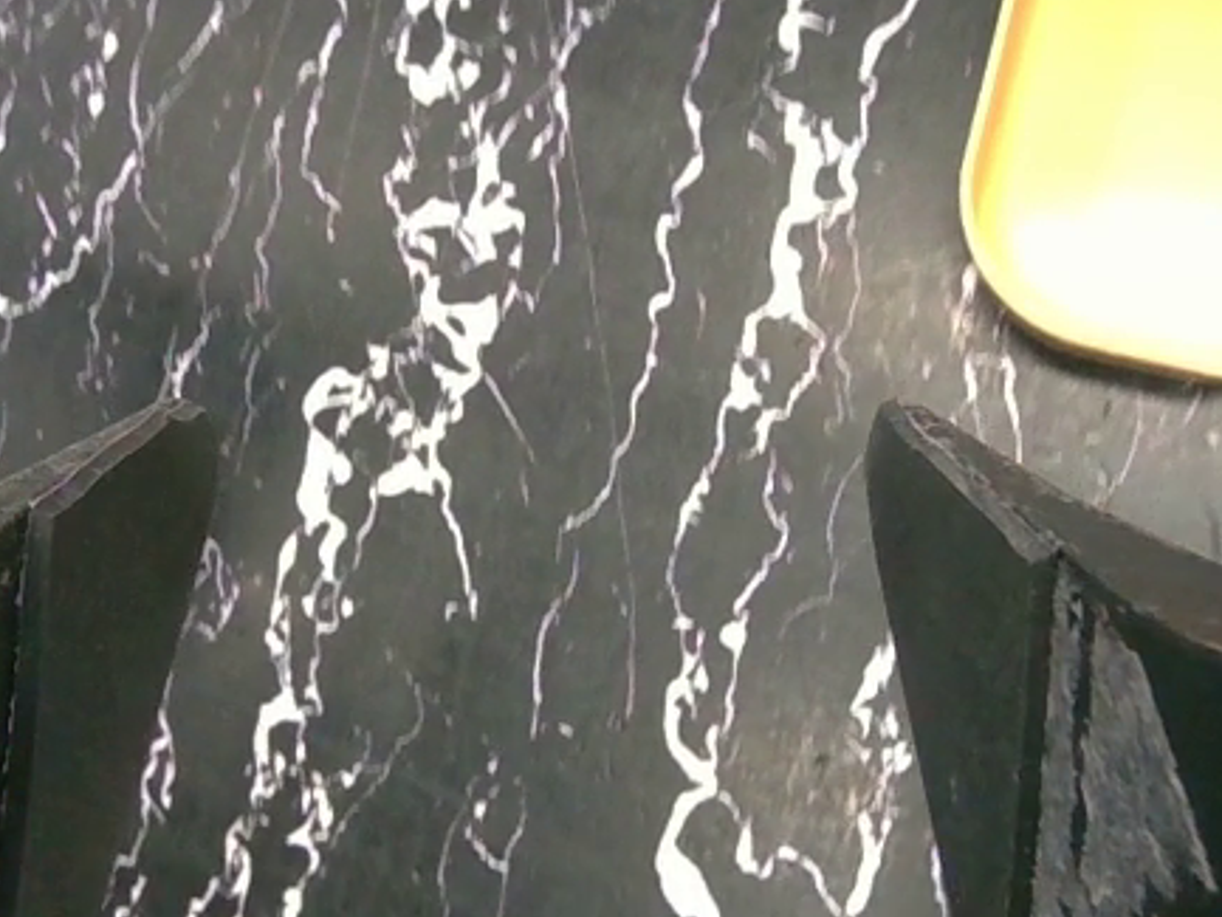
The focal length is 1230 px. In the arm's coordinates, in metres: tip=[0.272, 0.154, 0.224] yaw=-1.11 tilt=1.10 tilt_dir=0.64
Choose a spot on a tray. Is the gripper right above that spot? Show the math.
Tray: at (1214, 114)
Going straight down, the gripper lands at: (816, 483)
Gap right in the picture: about 0.111 m
Gap up in the picture: about 0.093 m
Picture right, in the arm's axes = (cos(yaw), sin(yaw)) = (cos(-1.11), sin(-1.11)) = (0.445, -0.896)
Picture up, in the arm's axes = (-sin(yaw), cos(yaw)) = (0.896, 0.445)
Move = gap right * picture right + gap up * picture up = 0.111 * (0.445, -0.896) + 0.093 * (0.896, 0.445) = (0.133, -0.058) m
New position = tip + move = (0.272, 0.154) + (0.133, -0.058) = (0.405, 0.096) m
Length of the move = sqrt(0.133^2 + (-0.058)^2) = 0.145 m
Lined up (within 0.02 m)? 0.145 >= 0.02, so no
